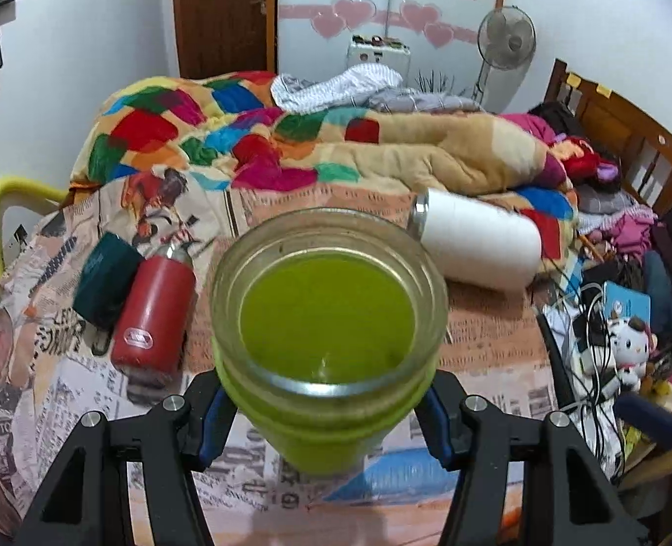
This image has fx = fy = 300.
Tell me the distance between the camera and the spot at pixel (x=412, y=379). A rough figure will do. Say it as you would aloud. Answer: Six centimetres.
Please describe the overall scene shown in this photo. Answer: The photo shows a cluttered bedroom in which two black gripper fingers hold a glass jar of green liquid above a bed covered with a newspaper-print sheet. A red flask, a dark green cup and a white cylindrical container lie on the bed, with a colourful patchwork-patterned blanket behind them. A fan stands in the background, and clothes, cables and other belongings are piled along the right side.
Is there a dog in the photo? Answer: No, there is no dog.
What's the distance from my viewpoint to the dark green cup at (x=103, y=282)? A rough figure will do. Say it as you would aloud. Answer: Twenty-three centimetres.
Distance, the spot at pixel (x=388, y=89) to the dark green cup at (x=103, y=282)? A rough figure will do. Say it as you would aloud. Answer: Eighty-one centimetres.
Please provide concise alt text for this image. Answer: A black gripper holds a jar of green liquid over a bed with a newspaper-print sheet in a cluttered room.
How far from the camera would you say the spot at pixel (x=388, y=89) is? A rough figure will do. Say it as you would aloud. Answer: Seventy-two centimetres.
